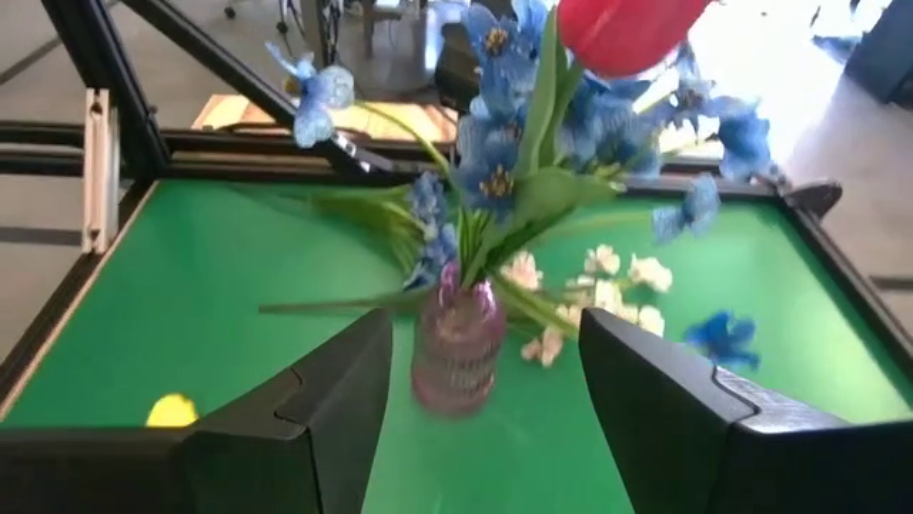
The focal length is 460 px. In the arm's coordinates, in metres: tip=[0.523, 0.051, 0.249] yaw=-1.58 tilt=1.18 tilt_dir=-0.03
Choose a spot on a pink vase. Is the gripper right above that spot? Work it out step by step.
Pink vase: at (461, 327)
Spot straight below the gripper: below the image
Error right in the image ≈ 0.002 m
Error up in the image ≈ 0.110 m
Image right, in the arm's axes = (cos(yaw), sin(yaw)) = (cos(-1.58), sin(-1.58)) = (-0.009, -1.000)
Image up, in the arm's axes = (-sin(yaw), cos(yaw)) = (1.000, -0.009)
Move = error right * image right + error up * image up = 0.002 * (-0.009, -1.000) + 0.110 * (1.000, -0.009) = (0.110, -0.003) m
Goal = tip + move = (0.523, 0.051) + (0.110, -0.003) = (0.633, 0.048) m
Distance to move = sqrt(0.110^2 + (-0.003)^2) = 0.110 m
Lined up (within 0.02 m)? 0.110 >= 0.02, so no
